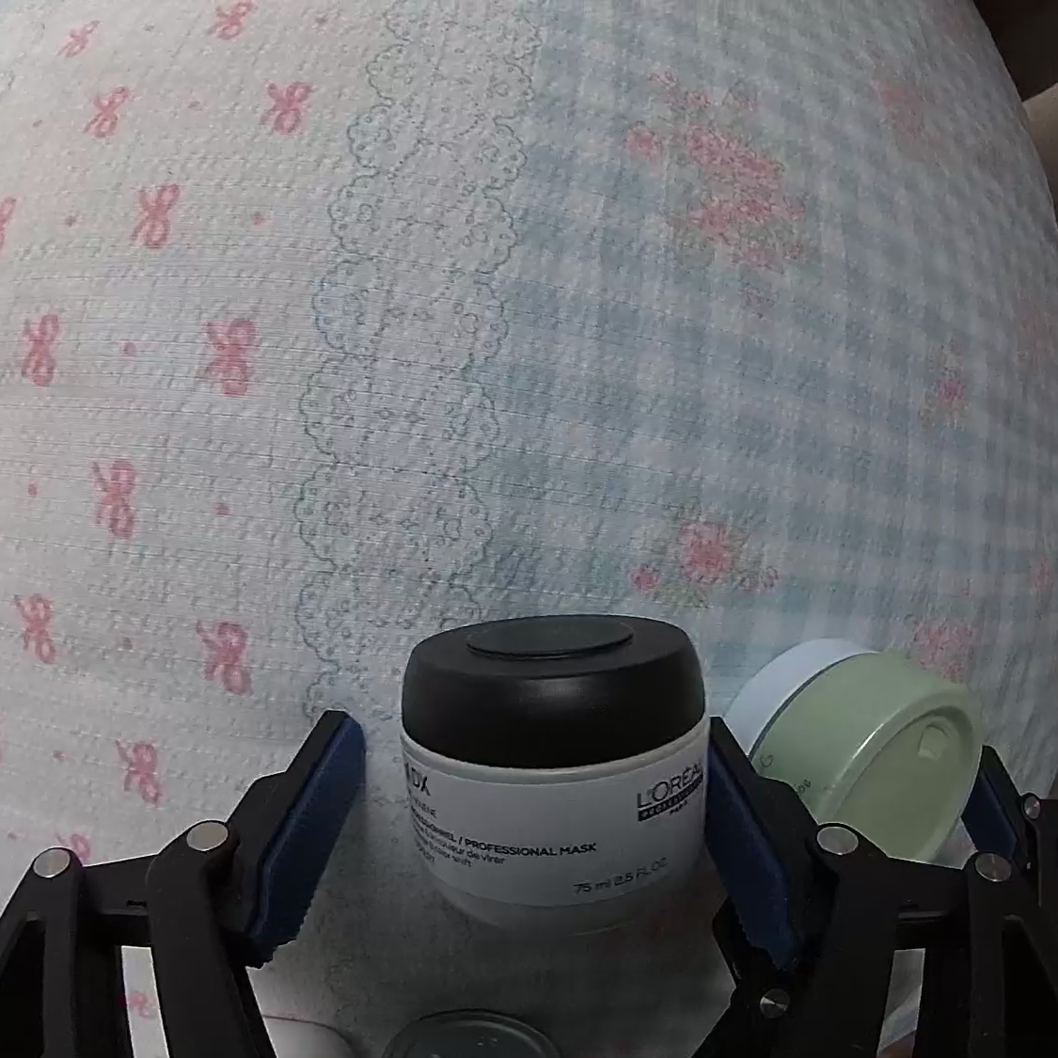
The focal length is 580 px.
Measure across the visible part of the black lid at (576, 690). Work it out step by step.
Actual span ≈ 4.8 cm
Opposite edges: (402, 700), (701, 683)
Span in the image = √((701 − 402)² + (700 − 683)²) = 299 px
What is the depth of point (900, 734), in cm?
10.2
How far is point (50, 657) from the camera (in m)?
0.095
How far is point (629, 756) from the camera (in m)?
0.079
